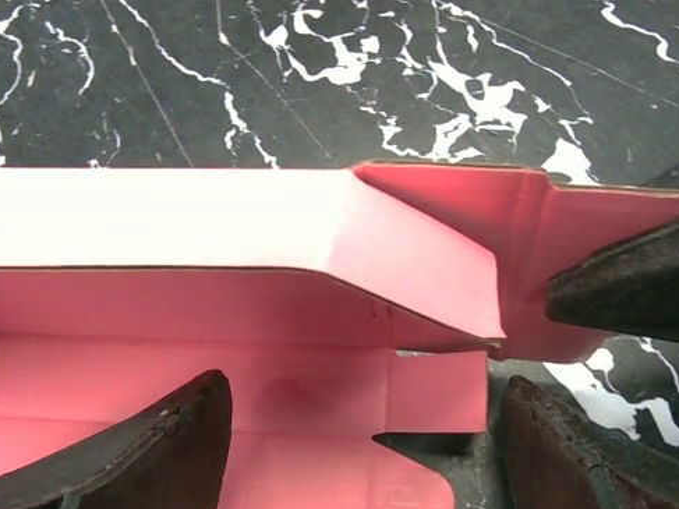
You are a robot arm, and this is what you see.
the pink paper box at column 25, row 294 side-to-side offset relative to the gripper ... Left 8.4 centimetres.
